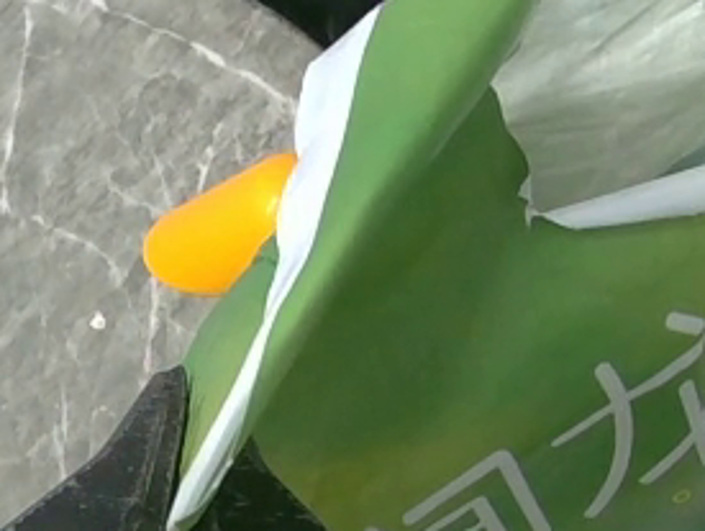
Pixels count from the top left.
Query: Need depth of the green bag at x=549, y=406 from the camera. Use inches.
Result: 7.0 in
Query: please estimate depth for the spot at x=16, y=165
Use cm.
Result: 57.0 cm
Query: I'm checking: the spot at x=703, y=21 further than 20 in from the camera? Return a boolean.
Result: false
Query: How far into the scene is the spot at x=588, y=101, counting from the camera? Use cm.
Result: 20.3 cm
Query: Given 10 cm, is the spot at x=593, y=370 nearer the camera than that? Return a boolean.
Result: false
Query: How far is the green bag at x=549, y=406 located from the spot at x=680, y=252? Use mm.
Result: 36 mm
